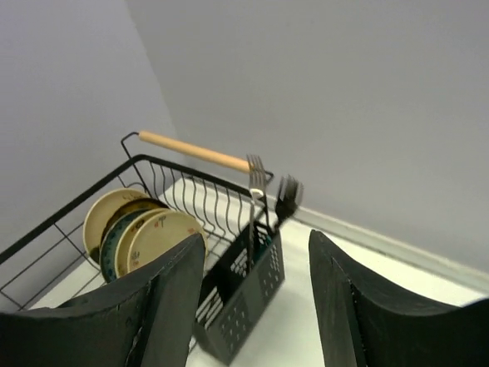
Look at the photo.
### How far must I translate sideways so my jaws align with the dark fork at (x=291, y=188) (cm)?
3.4 to the right

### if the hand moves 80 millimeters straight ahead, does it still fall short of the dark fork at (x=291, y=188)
Yes.

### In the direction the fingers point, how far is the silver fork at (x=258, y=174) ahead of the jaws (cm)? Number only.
22.3

